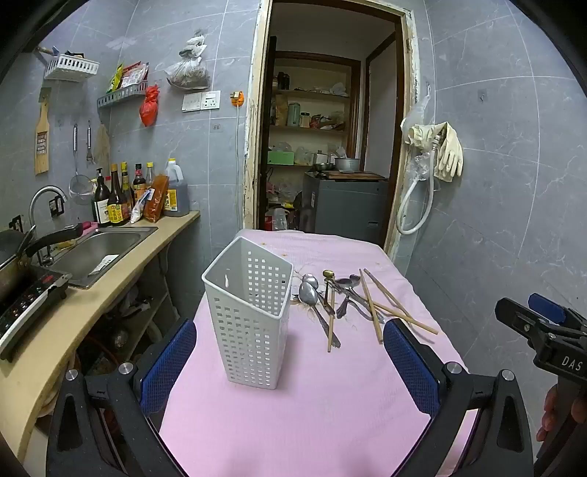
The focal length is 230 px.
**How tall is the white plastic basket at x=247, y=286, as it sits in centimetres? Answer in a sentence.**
Its top is 15.8 cm up.

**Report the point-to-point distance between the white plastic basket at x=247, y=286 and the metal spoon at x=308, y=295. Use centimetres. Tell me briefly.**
Estimated: 16.0 cm.

